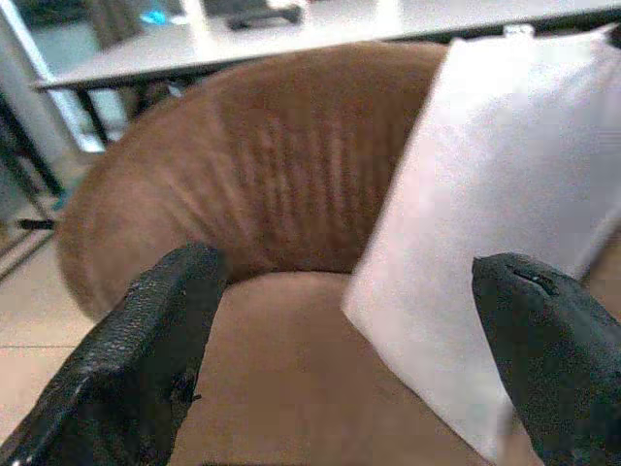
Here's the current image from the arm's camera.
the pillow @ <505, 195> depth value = 382 mm
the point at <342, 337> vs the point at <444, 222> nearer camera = the point at <444, 222>
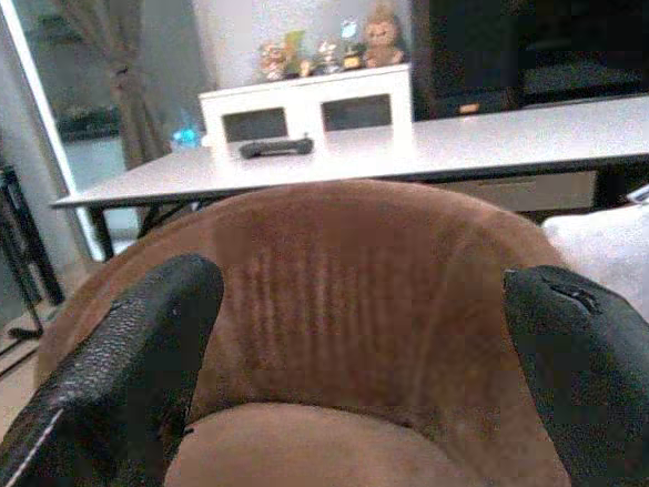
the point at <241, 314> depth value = 793 mm
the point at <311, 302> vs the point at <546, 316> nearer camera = the point at <546, 316>
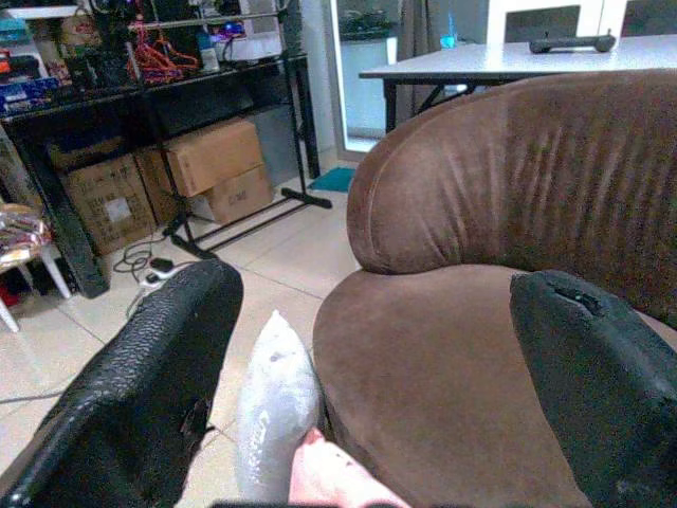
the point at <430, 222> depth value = 885 mm
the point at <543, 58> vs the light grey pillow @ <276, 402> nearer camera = the light grey pillow @ <276, 402>
